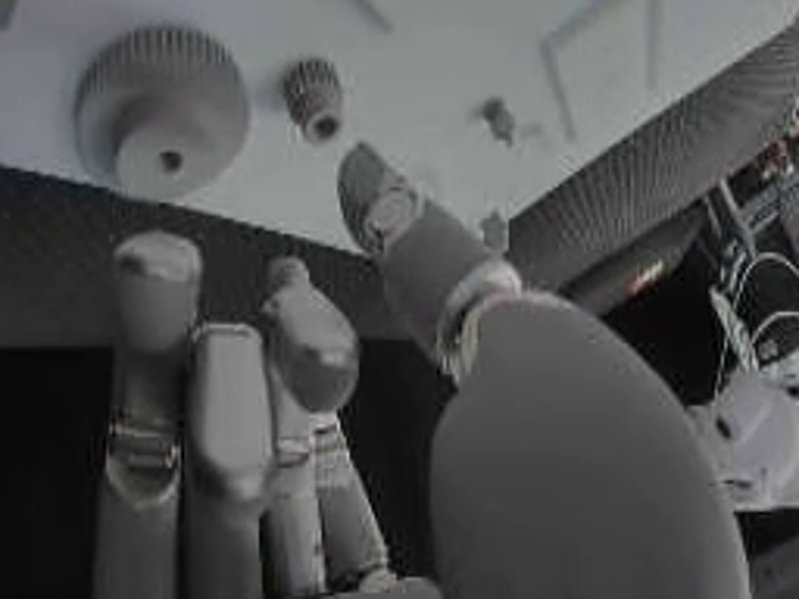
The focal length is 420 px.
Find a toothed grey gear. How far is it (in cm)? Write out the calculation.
Location: (160, 110)
Edge pixels: (162, 26), (162, 201)
Apparent size = 201 - 26 = 175 px
True size: about 4.9 cm
Depth = focal length * true size / apparent size = 420 * 4.9 / 175 = 11.8 cm
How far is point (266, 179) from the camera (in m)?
0.190
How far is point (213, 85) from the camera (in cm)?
11.6
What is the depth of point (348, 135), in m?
0.187
